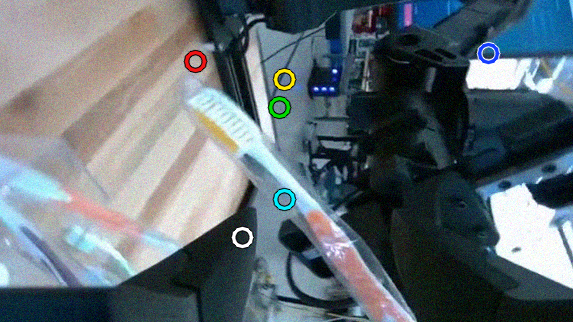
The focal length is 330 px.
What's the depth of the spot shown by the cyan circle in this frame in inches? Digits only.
5.1

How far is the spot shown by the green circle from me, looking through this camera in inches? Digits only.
148.6

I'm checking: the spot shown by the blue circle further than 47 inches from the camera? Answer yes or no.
no

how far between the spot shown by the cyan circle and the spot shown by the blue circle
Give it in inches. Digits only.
31.1

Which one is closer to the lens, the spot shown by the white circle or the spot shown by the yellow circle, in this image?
spot shown by the white circle

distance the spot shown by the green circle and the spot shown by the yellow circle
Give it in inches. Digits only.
12.9

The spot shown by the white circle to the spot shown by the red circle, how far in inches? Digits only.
16.4

